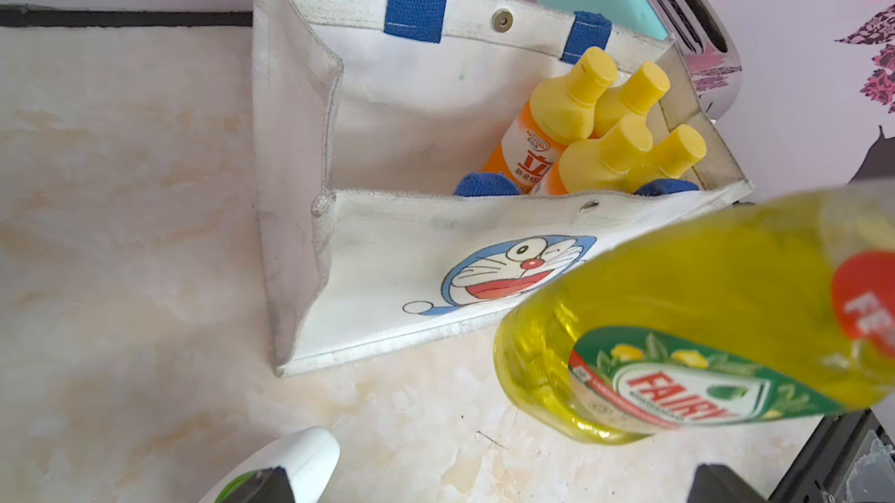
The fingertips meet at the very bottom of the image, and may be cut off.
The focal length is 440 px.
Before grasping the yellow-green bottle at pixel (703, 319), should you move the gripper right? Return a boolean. True
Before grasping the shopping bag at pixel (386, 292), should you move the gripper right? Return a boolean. False
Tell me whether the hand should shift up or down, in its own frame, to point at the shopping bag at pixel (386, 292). Down
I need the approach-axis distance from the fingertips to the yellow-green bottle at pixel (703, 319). 1.4 inches
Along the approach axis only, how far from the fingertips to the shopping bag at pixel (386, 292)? 6.8 inches
